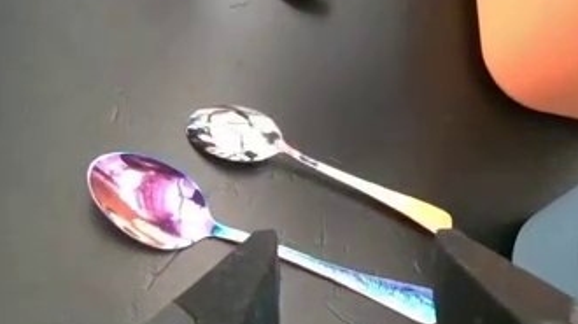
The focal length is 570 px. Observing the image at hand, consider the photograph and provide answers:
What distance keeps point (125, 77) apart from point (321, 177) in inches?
4.87

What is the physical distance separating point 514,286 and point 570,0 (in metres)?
0.279

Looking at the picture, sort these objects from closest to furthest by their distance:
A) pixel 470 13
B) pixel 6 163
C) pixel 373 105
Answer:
1. pixel 6 163
2. pixel 373 105
3. pixel 470 13

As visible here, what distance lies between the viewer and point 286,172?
325 millimetres

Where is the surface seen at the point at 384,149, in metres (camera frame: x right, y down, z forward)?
(0.059, -0.007, 0.350)

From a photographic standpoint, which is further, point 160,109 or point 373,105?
point 373,105

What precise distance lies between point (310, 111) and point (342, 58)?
4.6 cm

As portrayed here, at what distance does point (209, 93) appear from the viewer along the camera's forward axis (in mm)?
329

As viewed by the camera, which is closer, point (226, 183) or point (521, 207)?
point (226, 183)

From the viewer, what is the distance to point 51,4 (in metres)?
0.322

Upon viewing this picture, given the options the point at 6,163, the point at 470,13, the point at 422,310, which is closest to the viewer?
the point at 6,163

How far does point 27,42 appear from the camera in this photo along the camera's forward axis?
1.015ft

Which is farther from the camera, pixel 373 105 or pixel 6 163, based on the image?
pixel 373 105

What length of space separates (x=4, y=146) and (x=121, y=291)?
9.4cm

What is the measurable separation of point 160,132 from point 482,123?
21.2 centimetres

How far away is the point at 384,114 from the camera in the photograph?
1.181 feet

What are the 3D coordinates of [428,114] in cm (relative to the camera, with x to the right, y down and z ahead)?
(9.1, -3.1, 37.0)

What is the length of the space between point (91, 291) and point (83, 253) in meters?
0.019

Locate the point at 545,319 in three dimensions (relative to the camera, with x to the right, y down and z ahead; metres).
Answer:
(0.032, 0.020, 0.070)

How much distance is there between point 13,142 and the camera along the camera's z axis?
0.944 ft

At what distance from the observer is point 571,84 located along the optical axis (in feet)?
1.147

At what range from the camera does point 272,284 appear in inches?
3.48

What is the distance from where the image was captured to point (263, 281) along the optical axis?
0.083 meters
